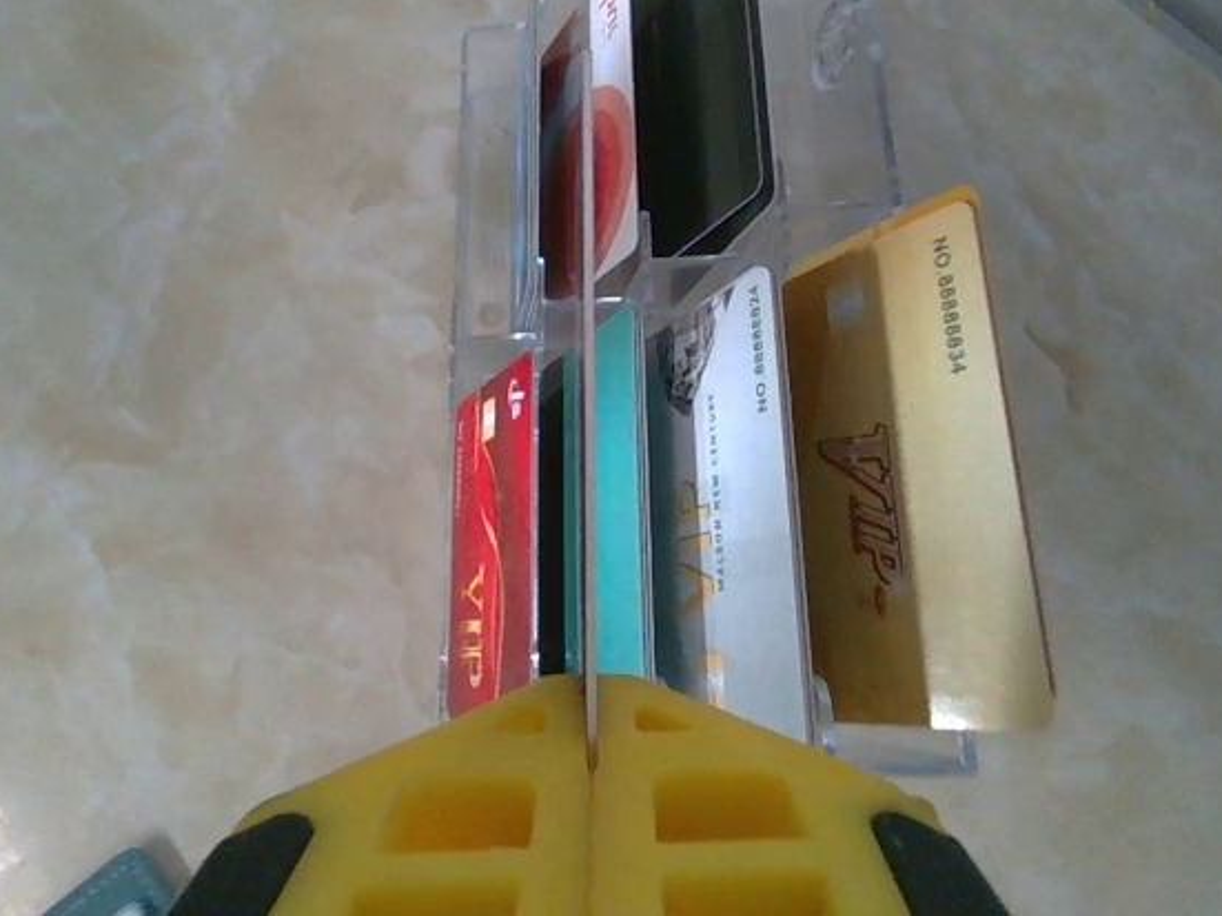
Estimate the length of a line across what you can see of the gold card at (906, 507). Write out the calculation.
Actual span ~ 8.7 cm
Opposite edges: (863, 233), (942, 728)
Span in the image = sqrt((942 - 863)**2 + (728 - 233)**2) = 501 px
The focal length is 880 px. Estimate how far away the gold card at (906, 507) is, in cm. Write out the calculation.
Depth = focal length * actual span / span in the image = 880 * 8.7 / 501 = 15.3 cm
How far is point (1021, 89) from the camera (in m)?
0.28
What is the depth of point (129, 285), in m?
0.27
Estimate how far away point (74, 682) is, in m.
0.24
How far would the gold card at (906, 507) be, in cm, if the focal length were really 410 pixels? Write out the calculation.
Depth = focal length * actual span / span in the image = 410 * 8.7 / 501 = 7.1 cm
